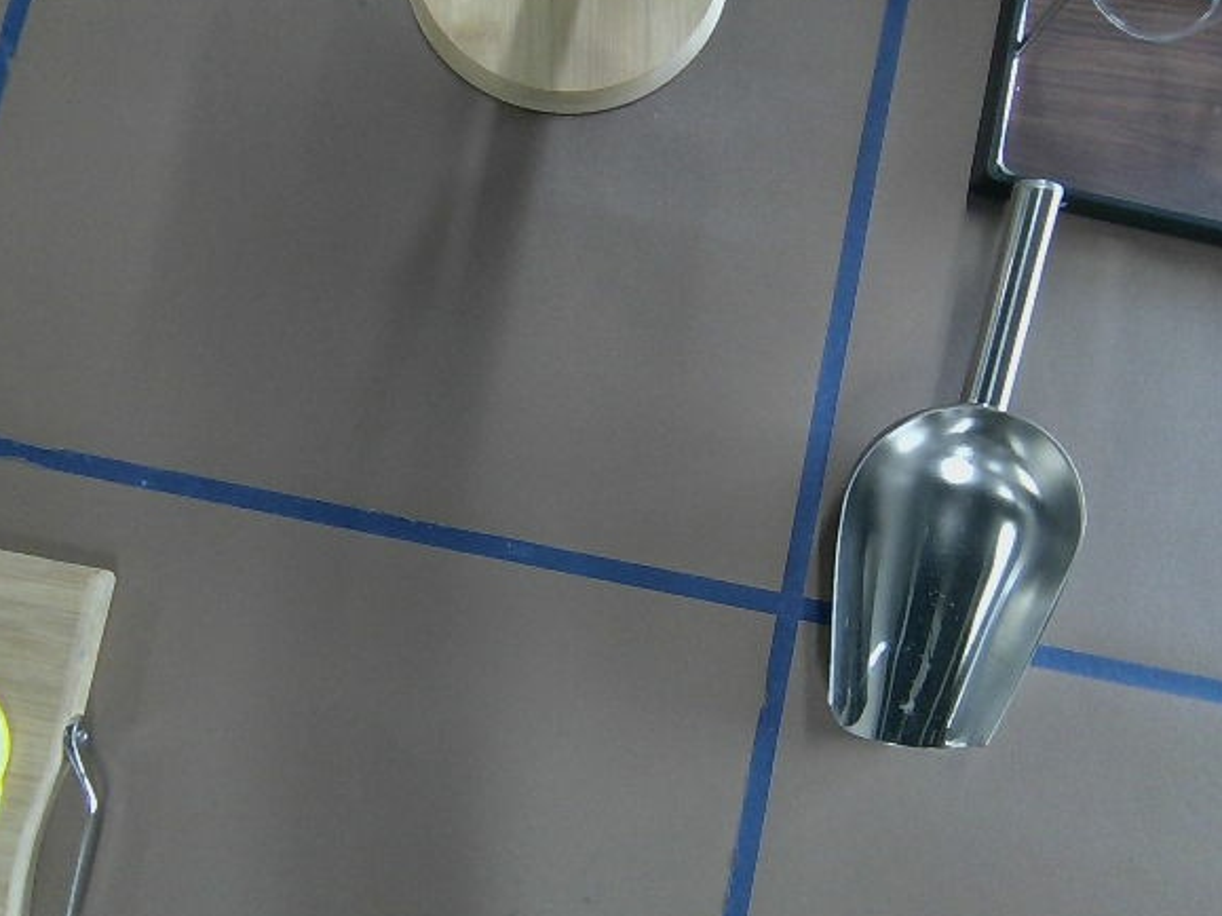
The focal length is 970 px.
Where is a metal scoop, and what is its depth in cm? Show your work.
Position in the image: (963, 501)
Endpoints: (887, 432), (1084, 509)
Apparent size = sqrt((1084 - 887)^2 + (509 - 432)^2) = 212 px
Actual size ≈ 8.6 cm
Depth = focal length * actual size / apparent size = 970 * 8.6 / 212 = 39.3 cm
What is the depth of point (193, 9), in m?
0.446
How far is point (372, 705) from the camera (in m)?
0.421
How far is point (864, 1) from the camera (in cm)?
45.9
